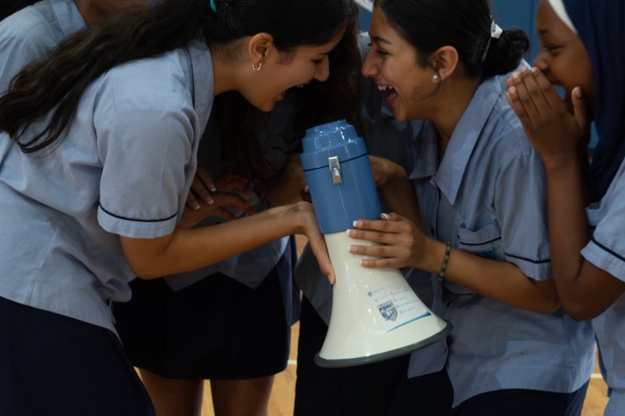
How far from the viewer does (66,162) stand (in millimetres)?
1782

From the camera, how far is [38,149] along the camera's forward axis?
5.85ft

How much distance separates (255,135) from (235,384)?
0.66m

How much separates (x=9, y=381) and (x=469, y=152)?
943 millimetres

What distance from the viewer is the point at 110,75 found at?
1.76 meters

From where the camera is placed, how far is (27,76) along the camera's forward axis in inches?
74.2

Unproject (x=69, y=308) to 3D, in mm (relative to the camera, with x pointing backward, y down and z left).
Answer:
(-1841, 180, 437)

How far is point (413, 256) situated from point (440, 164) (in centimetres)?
29

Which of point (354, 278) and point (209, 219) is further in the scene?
point (209, 219)

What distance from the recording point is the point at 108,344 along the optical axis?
189cm

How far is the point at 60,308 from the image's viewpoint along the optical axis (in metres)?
1.84

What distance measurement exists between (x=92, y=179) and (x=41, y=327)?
0.29 metres

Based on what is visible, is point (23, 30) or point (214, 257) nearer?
point (214, 257)

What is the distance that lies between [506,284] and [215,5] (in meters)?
0.74

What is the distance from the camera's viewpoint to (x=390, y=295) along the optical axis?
1.74m

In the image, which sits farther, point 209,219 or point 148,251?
point 209,219

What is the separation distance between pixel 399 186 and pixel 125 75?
2.00ft

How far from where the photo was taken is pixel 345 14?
6.12ft

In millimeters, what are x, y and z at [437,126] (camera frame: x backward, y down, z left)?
(-2028, -165, -253)

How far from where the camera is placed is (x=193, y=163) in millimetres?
1832

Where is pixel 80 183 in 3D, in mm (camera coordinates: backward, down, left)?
(-1789, -42, 406)
